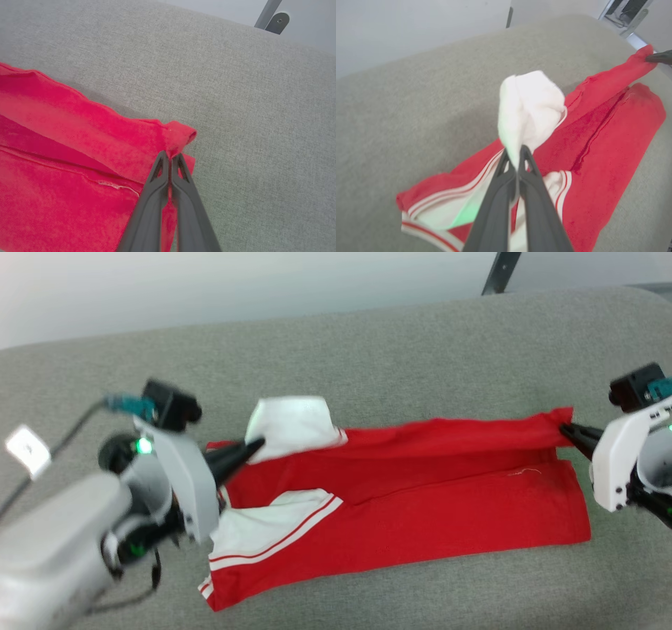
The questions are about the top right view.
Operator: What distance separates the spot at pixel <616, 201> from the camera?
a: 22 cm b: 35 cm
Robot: a
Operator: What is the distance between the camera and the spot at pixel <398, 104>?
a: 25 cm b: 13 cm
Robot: a
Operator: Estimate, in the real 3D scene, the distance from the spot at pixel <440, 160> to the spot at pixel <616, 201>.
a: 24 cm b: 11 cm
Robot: a
